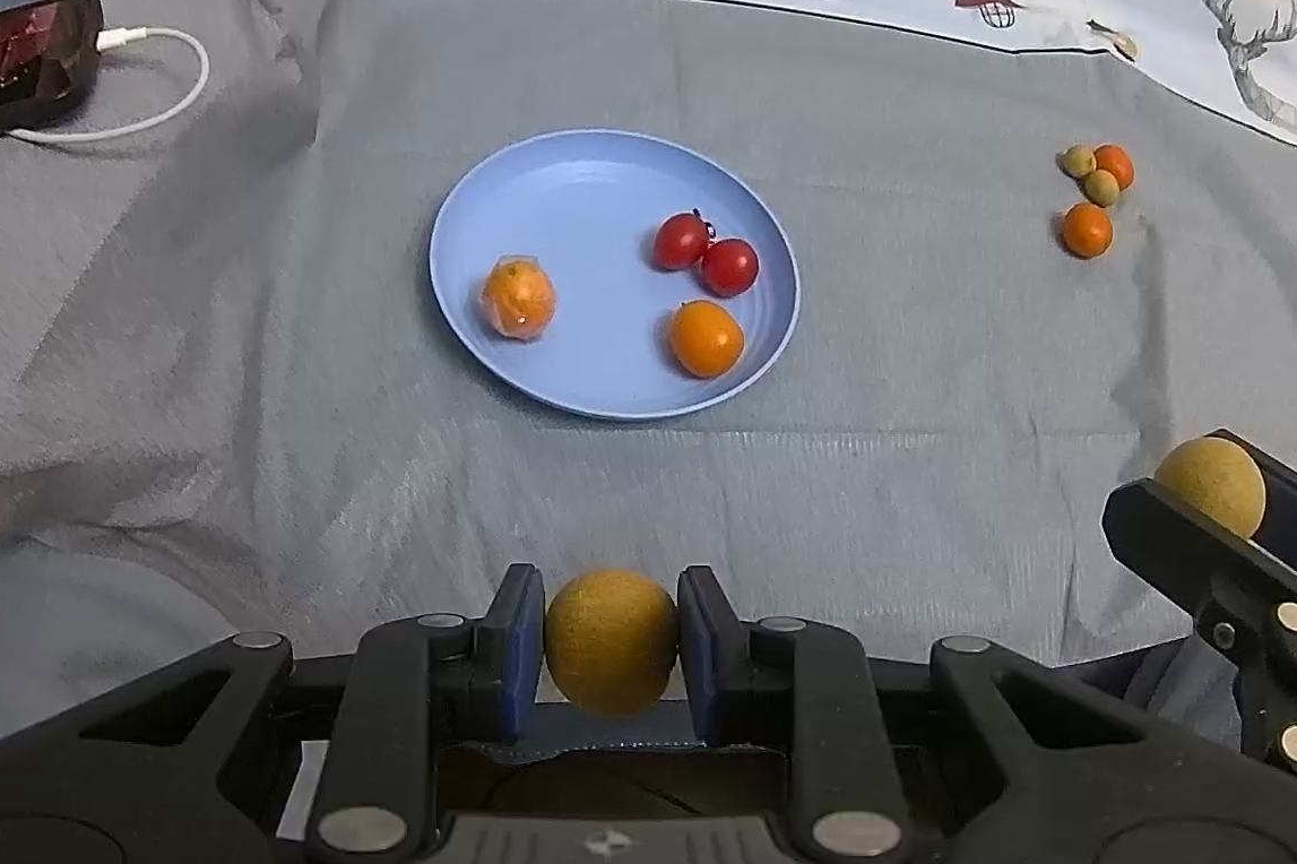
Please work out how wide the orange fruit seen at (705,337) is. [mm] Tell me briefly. About 38 millimetres across.
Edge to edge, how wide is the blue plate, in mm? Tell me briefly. Maybe 194 millimetres.
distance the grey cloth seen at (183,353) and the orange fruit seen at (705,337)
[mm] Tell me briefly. About 241 millimetres.
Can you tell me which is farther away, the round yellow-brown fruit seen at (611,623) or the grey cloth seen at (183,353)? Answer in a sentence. My answer is the grey cloth.
